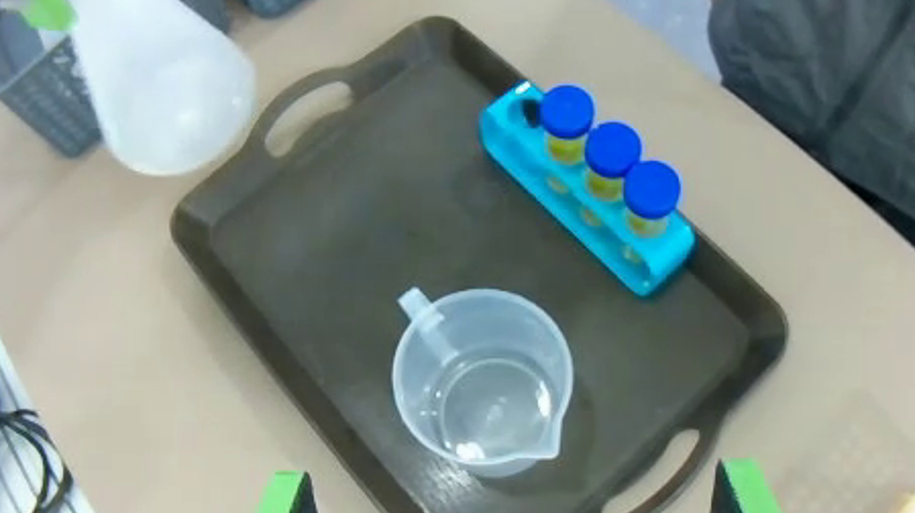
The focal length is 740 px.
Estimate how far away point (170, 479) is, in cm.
49.0
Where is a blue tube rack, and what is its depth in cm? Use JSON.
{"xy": [514, 141], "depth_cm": 50.8}
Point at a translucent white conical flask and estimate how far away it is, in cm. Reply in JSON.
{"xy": [170, 84], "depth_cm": 30.3}
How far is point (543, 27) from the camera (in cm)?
61.7
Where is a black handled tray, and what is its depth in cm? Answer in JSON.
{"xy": [388, 198], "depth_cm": 55.7}
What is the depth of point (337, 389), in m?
0.50
